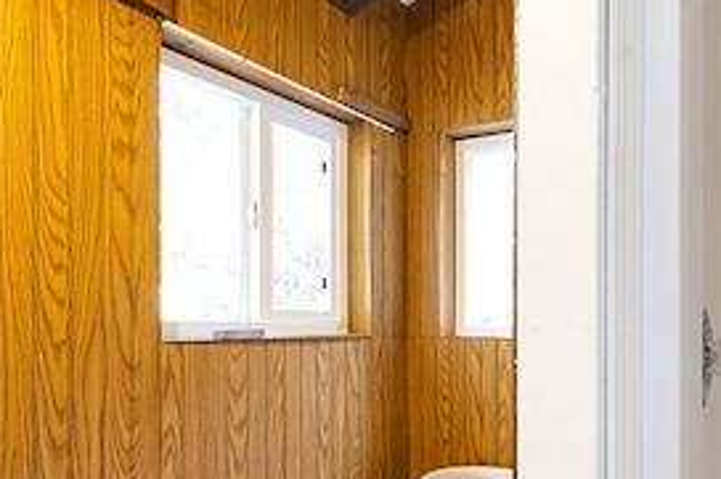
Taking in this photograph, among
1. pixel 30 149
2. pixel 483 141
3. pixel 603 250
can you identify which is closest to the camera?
pixel 603 250

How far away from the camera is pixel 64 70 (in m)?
1.23

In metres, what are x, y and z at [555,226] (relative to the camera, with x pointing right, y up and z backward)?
(0.15, 0.01, -0.50)

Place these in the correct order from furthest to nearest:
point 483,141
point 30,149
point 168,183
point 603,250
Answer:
point 483,141 > point 168,183 > point 30,149 > point 603,250

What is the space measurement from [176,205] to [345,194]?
1.72ft

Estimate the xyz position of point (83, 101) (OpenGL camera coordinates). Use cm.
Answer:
(-43, 21, -125)

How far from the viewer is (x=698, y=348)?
2.14ft

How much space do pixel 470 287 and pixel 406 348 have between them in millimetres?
255

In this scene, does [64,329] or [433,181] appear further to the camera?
[433,181]

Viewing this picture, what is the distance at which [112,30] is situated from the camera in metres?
1.30

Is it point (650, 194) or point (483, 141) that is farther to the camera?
point (483, 141)

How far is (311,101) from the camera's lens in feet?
5.80

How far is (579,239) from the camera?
49 centimetres

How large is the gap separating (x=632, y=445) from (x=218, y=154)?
130 centimetres

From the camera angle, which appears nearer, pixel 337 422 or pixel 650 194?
pixel 650 194

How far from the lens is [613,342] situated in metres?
0.49

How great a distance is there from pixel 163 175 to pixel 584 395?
3.82 ft

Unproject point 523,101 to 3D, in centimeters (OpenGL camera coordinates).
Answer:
(13, 11, -53)

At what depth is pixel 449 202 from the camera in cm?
193

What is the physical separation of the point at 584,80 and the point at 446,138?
1465mm

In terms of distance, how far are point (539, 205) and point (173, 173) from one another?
3.73 ft

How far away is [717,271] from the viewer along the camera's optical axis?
0.95 m

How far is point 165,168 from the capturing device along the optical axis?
58.9 inches
